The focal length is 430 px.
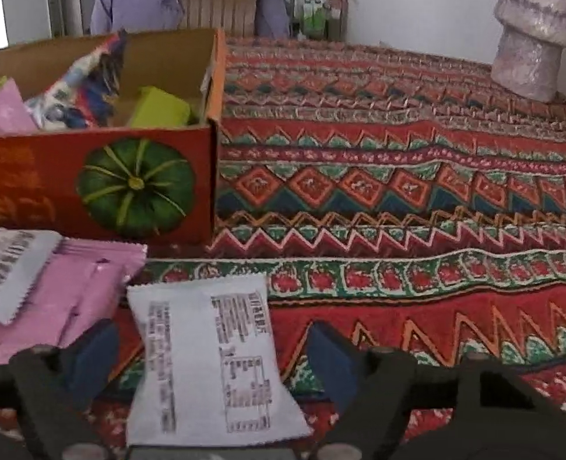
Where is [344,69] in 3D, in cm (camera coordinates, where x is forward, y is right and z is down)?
(52.1, 8.3, -20.2)

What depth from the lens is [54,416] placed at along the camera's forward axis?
0.199ft

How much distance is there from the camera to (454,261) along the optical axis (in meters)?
0.234

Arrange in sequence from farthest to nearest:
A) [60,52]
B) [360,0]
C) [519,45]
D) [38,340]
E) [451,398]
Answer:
[360,0], [519,45], [60,52], [38,340], [451,398]

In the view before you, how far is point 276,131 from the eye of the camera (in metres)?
0.354

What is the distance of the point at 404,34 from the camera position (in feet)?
4.117

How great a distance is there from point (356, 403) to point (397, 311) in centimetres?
13.7

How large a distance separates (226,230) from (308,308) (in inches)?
2.77

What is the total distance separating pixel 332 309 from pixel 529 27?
0.528 metres

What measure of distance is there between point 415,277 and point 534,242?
0.106 meters

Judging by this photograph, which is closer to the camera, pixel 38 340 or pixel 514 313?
pixel 38 340

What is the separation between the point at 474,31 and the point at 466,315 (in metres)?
0.915

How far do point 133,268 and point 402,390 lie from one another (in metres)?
0.149

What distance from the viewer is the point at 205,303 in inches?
7.10

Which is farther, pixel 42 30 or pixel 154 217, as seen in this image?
pixel 42 30

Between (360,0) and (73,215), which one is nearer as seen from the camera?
(73,215)

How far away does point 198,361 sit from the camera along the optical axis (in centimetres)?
15.6

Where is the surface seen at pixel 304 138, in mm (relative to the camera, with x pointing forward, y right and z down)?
(346, 18, -73)

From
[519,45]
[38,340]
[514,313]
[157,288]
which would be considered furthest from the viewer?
[519,45]

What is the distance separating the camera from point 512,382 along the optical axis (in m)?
0.077

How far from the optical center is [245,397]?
14.9 cm

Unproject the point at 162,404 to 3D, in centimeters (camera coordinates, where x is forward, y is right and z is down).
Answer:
(14.2, -4.1, 6.3)

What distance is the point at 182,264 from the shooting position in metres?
0.217
